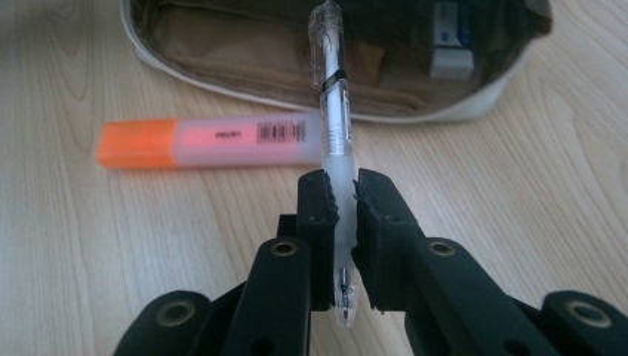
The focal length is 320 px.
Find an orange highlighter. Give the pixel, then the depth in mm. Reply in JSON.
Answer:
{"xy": [208, 144], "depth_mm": 154}

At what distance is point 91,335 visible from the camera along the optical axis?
14.0 cm

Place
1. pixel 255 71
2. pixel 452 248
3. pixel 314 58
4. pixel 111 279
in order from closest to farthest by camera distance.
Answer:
pixel 452 248 → pixel 314 58 → pixel 111 279 → pixel 255 71

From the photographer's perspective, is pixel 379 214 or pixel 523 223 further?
pixel 523 223

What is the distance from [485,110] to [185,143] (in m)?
0.145

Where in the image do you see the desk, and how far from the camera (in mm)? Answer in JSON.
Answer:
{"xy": [111, 260], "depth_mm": 152}

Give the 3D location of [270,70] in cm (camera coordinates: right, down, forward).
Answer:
(-2.3, -5.7, 17.3)

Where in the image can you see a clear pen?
(333, 111)

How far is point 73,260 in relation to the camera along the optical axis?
0.506 feet

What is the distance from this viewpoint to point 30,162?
0.180 meters

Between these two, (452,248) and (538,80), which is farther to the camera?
(538,80)

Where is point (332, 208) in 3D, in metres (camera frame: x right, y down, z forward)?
(0.005, 0.008, 0.079)

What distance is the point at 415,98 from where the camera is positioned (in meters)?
0.155

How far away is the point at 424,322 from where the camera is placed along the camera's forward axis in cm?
6.6

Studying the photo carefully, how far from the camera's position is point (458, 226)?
0.459ft

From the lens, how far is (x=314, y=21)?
0.129 m

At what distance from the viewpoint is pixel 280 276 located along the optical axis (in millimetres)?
61

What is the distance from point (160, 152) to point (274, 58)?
7.7 centimetres

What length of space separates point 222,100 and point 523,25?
14.9 centimetres

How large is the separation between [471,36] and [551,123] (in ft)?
0.187
